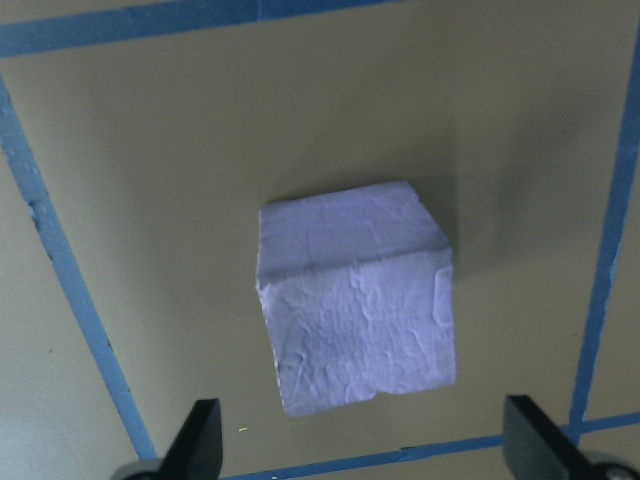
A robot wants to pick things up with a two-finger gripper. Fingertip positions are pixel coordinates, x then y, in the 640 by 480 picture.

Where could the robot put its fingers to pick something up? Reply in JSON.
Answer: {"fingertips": [[243, 307], [458, 268]]}

